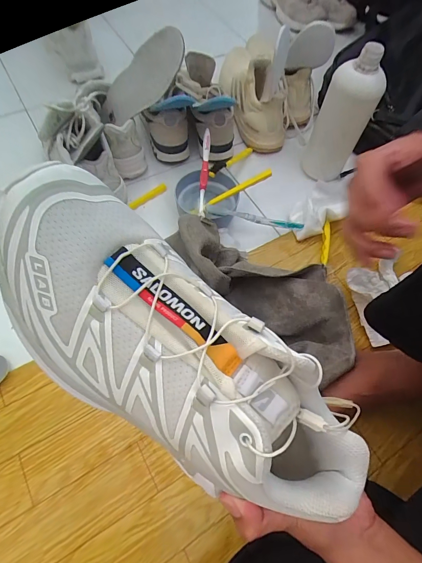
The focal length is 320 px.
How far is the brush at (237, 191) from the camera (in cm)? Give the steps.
Edge pixels: (197, 211), (269, 169)
Real span across the line of sight: about 14.4 cm
Apparent span = sqrt((269 - 197)^2 + (211 - 169)^2) = 83 px
Distance = focal length * real span / apparent span = 320 * 14.4 / 83 = 55.5 cm
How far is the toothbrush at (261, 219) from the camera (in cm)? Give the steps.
Edge pixels: (208, 211), (303, 227)
Real span across the line of sight: about 16.7 cm
Apparent span = sqrt((303 - 208)^2 + (227 - 211)^2) = 96 px
Distance = focal length * real span / apparent span = 320 * 16.7 / 96 = 55.7 cm
